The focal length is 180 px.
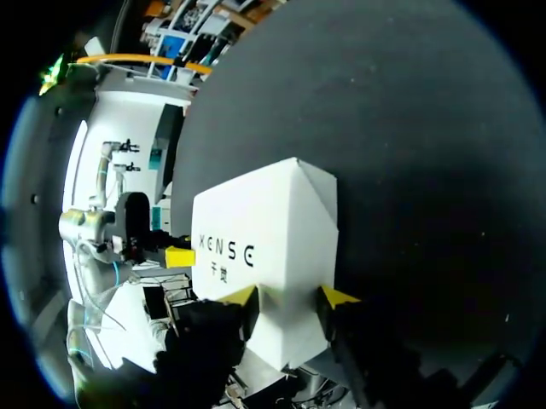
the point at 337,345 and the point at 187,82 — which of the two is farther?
the point at 187,82

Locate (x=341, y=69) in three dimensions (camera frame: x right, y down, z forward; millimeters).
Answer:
(51, -136, 114)

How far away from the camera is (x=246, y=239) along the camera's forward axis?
12.2 cm

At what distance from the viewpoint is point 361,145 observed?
0.11 metres

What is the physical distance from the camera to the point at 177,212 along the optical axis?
0.52m

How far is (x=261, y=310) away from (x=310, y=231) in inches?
2.44

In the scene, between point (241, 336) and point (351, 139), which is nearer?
point (241, 336)

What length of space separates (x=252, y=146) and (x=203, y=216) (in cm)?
10.2

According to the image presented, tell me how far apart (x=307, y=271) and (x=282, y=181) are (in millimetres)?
55

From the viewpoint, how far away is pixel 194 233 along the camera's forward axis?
21.2cm

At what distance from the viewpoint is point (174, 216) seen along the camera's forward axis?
1.875ft

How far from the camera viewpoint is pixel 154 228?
2178mm

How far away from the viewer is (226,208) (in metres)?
0.14

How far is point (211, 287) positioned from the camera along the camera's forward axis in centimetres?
16.9

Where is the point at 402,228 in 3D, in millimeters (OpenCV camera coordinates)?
(70, 6, 91)

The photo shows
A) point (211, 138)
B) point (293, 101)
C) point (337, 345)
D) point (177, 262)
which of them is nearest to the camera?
point (337, 345)

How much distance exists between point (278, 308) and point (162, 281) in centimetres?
209.2

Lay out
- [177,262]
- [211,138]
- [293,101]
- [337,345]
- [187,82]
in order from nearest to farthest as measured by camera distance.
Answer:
1. [337,345]
2. [293,101]
3. [177,262]
4. [211,138]
5. [187,82]

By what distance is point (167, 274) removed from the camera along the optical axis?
1454 millimetres

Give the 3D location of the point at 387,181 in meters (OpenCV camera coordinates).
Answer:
(0.064, -0.023, 0.097)

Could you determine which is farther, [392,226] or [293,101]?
[293,101]

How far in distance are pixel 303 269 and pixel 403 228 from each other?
2.59 inches

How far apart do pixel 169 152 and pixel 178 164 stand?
0.70 m
